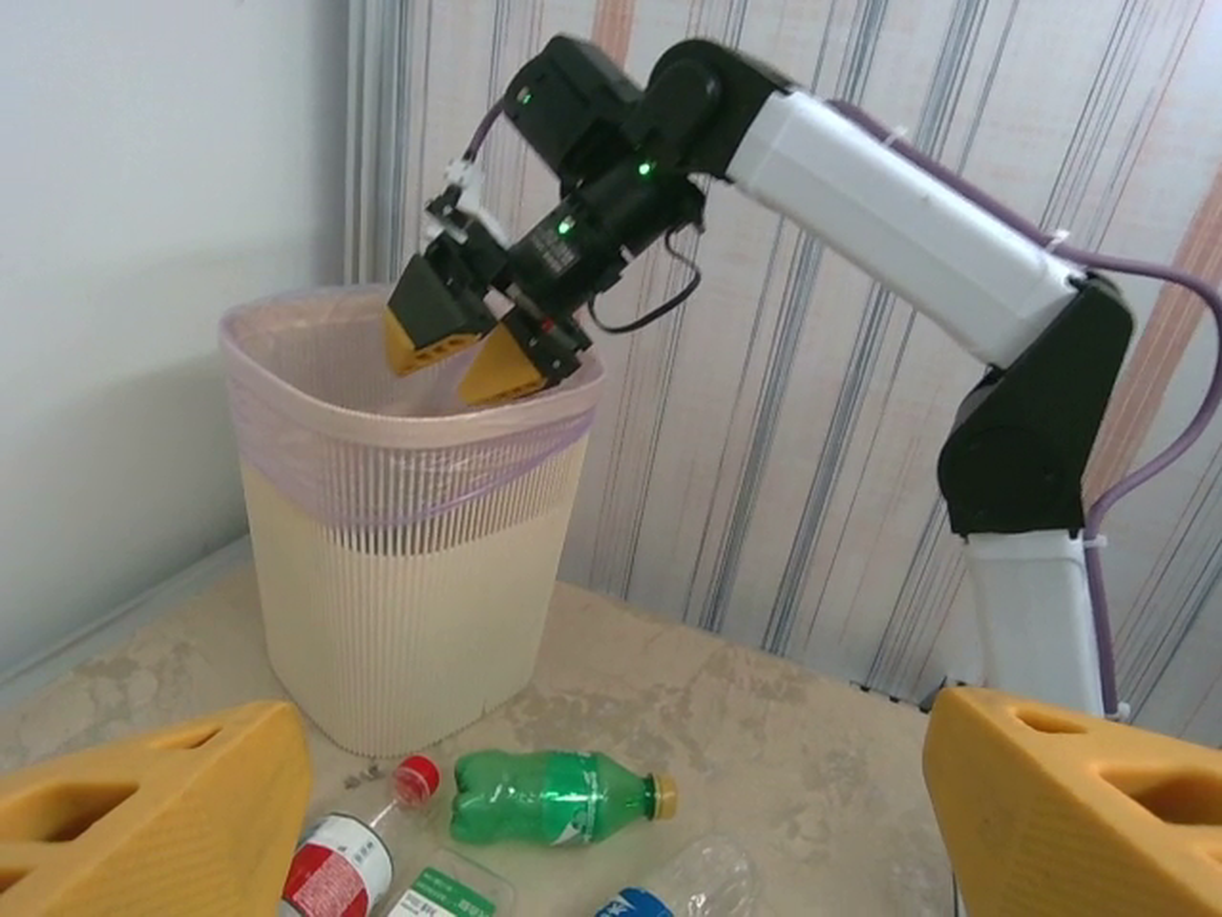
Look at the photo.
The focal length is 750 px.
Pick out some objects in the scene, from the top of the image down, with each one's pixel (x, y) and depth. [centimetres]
- white trash bin: [409, 539], 48.0 cm
- green plastic bottle: [554, 797], 50.8 cm
- clear plastic bottle: [344, 866], 42.8 cm

